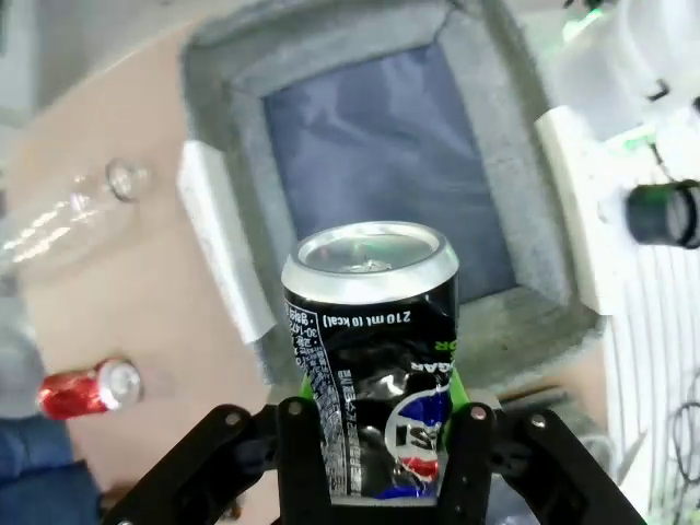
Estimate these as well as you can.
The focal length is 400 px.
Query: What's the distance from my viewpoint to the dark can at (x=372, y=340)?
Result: It's 9.9 centimetres away.
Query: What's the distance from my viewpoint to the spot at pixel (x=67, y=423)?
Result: It's 31.6 centimetres away.
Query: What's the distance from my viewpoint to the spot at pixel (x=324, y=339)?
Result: It's 10.2 centimetres away.
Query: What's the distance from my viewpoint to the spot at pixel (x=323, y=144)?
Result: It's 32.0 centimetres away.
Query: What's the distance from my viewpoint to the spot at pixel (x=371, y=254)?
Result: It's 11.8 centimetres away.
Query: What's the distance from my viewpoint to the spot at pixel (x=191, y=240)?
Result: It's 32.1 centimetres away.
